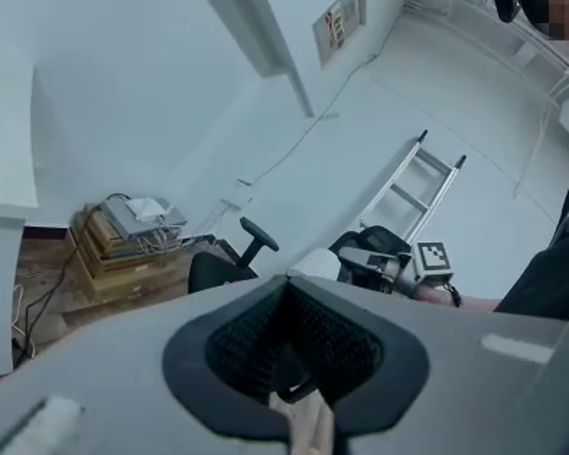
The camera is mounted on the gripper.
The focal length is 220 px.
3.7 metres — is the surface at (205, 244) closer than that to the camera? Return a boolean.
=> true
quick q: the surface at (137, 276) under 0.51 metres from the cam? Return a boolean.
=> false
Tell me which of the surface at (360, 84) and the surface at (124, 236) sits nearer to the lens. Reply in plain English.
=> It's the surface at (124, 236).
